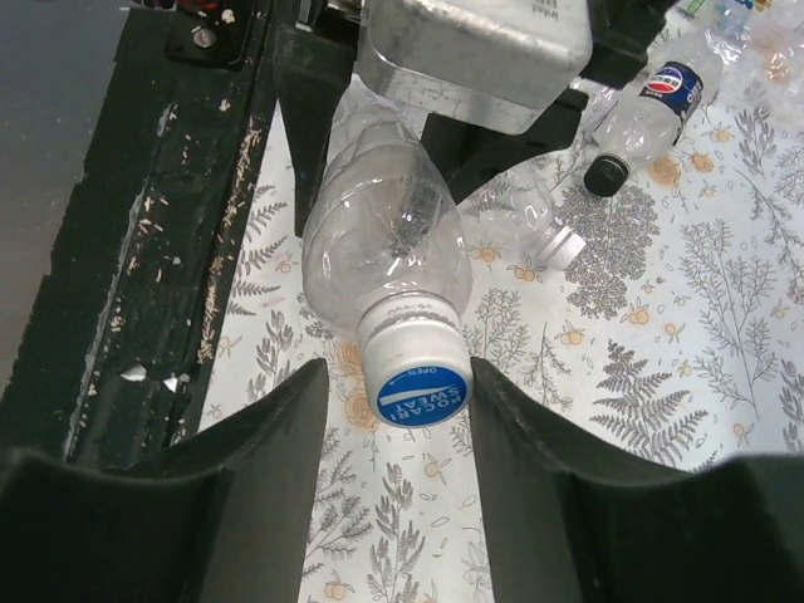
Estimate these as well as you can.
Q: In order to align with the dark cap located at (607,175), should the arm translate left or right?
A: right
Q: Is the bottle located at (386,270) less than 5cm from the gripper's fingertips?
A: Yes
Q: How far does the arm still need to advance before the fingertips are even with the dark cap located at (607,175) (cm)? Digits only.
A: 24.9
